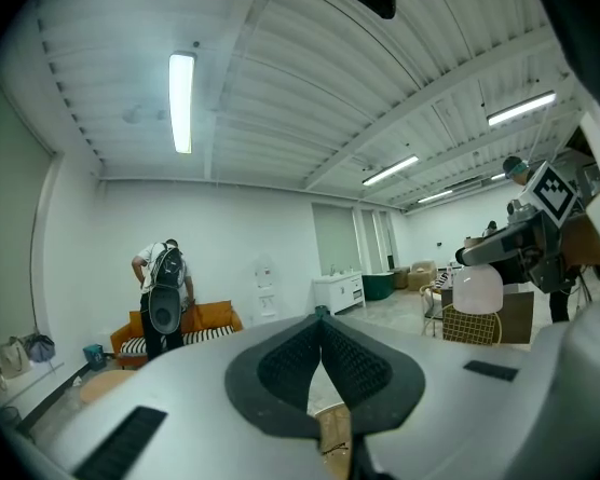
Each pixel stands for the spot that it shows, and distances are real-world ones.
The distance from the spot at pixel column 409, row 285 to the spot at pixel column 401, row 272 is 0.4 m.
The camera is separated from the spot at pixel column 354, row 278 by 3.3 m.
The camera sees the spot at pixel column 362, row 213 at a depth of 4.6 m.
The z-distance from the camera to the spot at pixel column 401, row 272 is 3.9 m.
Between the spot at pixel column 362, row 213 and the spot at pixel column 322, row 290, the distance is 2.7 m.
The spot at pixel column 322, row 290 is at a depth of 3.1 m.
